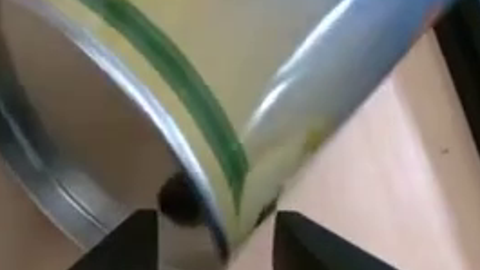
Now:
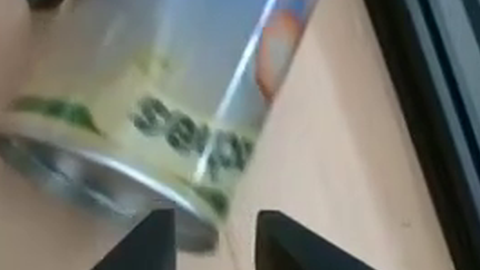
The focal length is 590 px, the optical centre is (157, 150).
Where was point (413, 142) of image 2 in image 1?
[449, 64]
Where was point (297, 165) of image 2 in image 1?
hidden
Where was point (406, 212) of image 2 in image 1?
[447, 145]
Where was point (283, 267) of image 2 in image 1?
on the gripper
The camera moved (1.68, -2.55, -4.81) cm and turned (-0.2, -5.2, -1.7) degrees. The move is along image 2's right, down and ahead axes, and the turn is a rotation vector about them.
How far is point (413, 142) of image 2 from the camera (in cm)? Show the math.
Match in image 1: (449, 64)
Lens distortion: small
Without the rotation = (449, 64) rotated by (0.2, 5.2, 1.7) degrees = (522, 67)
Disparity in x = 522 - 413 = 109 px
Pixels from centre = 522 - 157 = 365 px
Depth = (focal length * move right - pixels from centre * move ahead) / disparity = (590 * 1.68 - 365 * (-4.81)) / 109 = (991.2 - (-1755.65)) / 109 = 2746.85 / 109 = 25.2 cm
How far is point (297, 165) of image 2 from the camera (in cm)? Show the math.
Match in image 1: hidden, so can't triangulate
Depth by eye ≈ 22.7 cm
